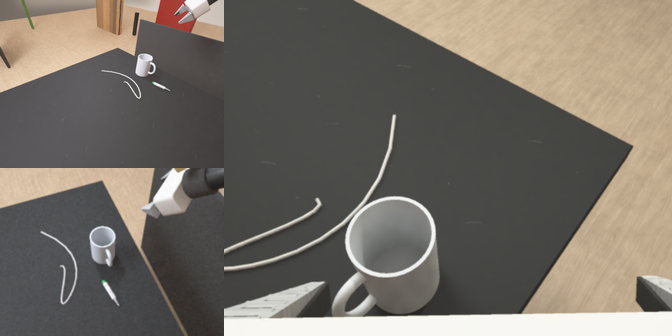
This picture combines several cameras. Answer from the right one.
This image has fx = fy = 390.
Give me the range from the camera to the mug seen at (388,250). (Unit: mm) -> 427 mm
distance from the mug seen at (388,250) to the spot at pixel (423,162) (mm)? -> 126 mm
depth of the spot at pixel (582,227)
(Unit: mm) -> 1150 mm
